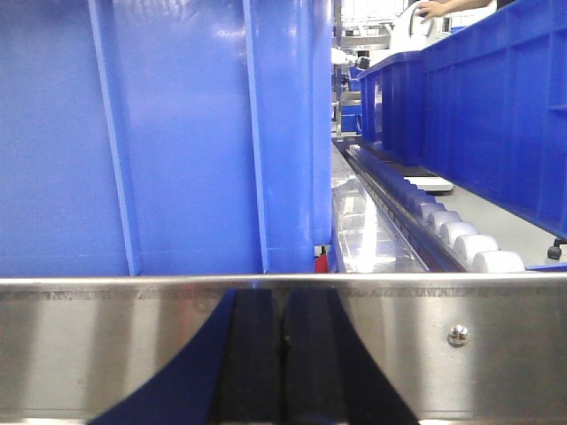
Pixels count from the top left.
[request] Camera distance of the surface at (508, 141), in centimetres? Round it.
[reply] 35 cm
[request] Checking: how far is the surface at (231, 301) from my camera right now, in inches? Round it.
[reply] 4 in
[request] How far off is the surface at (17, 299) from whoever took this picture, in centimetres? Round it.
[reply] 22 cm
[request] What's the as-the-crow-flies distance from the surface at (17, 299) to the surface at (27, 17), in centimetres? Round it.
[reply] 13 cm
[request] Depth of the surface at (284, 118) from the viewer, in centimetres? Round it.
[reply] 22 cm
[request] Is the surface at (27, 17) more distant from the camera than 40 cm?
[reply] No
